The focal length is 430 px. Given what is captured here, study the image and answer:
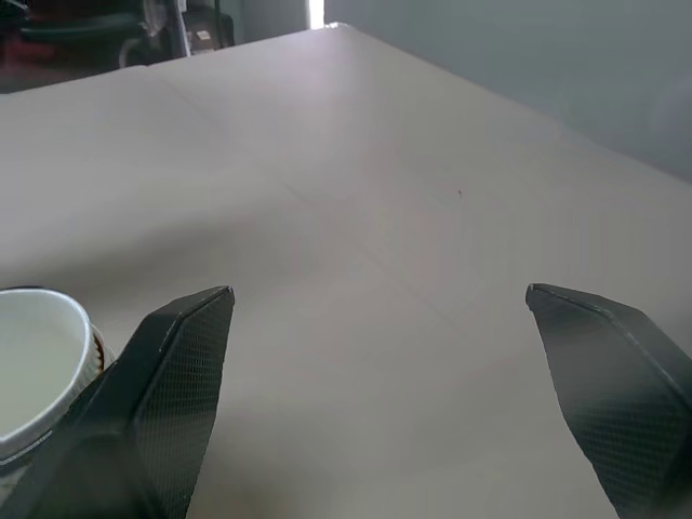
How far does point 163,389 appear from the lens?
2.55 inches

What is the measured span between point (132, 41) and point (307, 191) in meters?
0.813

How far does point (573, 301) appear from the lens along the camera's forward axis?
8.3 cm

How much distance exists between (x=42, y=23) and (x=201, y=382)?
3.716 ft

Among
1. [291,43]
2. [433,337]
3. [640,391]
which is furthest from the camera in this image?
[291,43]

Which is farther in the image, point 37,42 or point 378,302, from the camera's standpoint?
point 37,42

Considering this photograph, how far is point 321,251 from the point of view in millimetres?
393

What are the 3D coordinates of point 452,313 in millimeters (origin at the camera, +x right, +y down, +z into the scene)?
(90, 43, 348)

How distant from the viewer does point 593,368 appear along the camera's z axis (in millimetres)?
77

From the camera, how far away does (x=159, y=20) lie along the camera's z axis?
3.372 feet

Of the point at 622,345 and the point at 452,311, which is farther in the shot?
the point at 452,311

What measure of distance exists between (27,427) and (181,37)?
1228 millimetres

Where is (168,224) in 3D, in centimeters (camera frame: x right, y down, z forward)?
(-16.6, -3.4, 41.1)

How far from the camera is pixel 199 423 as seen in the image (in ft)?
0.254

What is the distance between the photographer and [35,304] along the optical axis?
0.645 feet

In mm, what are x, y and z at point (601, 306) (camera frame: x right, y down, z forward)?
(47, 8, 77)

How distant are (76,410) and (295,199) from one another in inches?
15.63

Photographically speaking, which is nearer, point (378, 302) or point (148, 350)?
point (148, 350)

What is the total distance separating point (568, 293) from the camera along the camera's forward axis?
8.9 centimetres

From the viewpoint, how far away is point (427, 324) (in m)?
0.338

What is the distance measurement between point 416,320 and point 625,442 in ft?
0.898

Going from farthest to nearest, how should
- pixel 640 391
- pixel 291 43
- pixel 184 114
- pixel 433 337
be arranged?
pixel 291 43 → pixel 184 114 → pixel 433 337 → pixel 640 391

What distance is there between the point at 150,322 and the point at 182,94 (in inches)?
25.04
